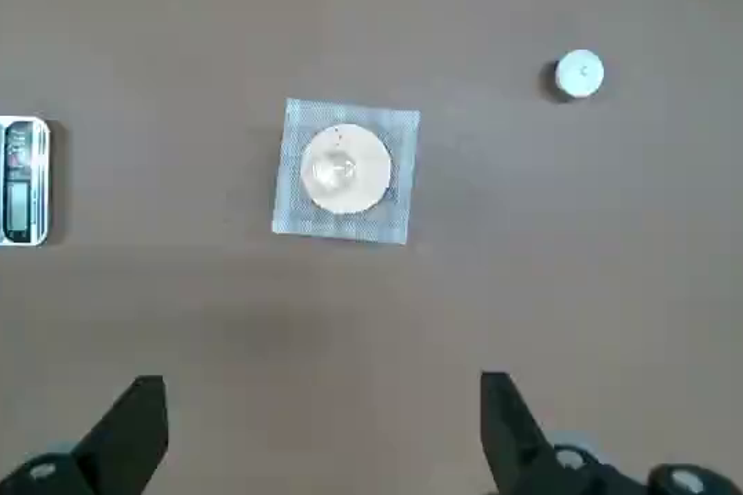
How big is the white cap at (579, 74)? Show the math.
Physical size: about 5.1 cm
Opposite edges: (579, 50), (579, 97)
Apparent size = 97 - 50 = 47 px
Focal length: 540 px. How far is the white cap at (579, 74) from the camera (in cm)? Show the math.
Distance from the camera = focal length * physical size / apparent size = 540 * 5.1 / 47 = 58.6 cm
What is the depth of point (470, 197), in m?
0.624
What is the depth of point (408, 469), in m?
0.626
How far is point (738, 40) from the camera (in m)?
0.620
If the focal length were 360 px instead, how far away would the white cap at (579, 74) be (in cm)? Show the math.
Distance from the camera = focal length * physical size / apparent size = 360 * 5.1 / 47 = 39.1 cm
